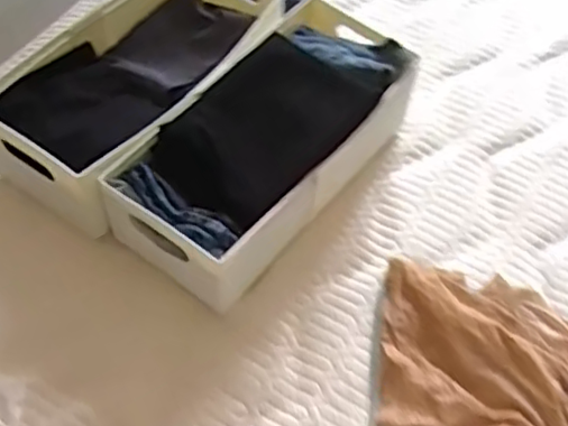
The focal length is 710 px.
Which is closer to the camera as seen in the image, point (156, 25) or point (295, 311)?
point (295, 311)

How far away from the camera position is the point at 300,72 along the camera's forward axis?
950mm

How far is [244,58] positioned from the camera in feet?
3.160

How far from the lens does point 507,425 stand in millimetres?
819

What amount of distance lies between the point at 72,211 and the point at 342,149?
360 millimetres

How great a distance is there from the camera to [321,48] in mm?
1004

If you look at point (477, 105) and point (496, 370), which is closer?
point (496, 370)

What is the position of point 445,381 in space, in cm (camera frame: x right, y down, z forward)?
(19.3, 20.3, 84.6)

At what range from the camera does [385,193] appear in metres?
1.021

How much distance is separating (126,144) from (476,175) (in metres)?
0.519

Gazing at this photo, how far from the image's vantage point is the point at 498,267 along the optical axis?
0.967 m

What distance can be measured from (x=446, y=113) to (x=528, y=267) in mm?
290

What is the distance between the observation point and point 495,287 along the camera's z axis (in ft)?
3.049

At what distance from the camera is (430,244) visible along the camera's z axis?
3.234 feet

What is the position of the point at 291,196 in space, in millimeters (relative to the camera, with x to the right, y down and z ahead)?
(9, -20, 861)

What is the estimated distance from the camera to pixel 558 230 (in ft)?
3.323

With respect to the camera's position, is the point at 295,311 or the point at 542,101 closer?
the point at 295,311

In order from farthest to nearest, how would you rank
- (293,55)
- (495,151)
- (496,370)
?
(495,151) > (293,55) > (496,370)

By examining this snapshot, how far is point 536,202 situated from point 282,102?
0.408 metres

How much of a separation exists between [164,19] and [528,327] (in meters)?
0.714

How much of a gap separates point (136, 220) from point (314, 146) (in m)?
0.238

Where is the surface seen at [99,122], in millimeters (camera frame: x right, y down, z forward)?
(-249, -122, 953)

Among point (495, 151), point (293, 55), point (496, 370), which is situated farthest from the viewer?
point (495, 151)
